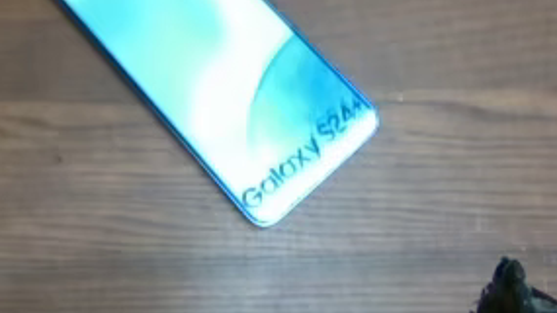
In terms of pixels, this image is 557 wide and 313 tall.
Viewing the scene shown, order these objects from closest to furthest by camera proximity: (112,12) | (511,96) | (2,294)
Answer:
1. (2,294)
2. (112,12)
3. (511,96)

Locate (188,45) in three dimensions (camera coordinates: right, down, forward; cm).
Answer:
(-4.1, -5.0, 28.4)

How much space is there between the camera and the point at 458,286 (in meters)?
0.29

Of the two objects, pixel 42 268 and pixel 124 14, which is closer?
pixel 42 268

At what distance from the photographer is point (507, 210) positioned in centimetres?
29.9

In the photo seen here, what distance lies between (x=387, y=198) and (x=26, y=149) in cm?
16.0

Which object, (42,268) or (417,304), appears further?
(417,304)

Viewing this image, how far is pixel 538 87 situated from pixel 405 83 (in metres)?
0.06

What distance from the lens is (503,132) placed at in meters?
0.31

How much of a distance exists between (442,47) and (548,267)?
106 mm

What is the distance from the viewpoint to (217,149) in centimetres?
27.5

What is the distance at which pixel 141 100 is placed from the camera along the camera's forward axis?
0.927ft

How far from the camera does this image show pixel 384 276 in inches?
11.13

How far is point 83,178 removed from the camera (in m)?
0.27

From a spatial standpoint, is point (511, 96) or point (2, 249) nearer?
point (2, 249)

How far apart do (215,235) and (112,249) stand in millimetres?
44

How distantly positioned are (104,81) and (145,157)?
0.04 metres

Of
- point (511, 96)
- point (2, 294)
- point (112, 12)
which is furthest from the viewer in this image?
point (511, 96)

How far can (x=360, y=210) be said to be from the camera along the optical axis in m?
0.29

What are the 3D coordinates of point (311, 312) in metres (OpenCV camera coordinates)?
(0.012, 0.063, 0.274)

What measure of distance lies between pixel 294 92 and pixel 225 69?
3.2 cm

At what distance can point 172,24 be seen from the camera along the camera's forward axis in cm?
28.5

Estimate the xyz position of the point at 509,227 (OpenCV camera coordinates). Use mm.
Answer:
(98, 30, 297)
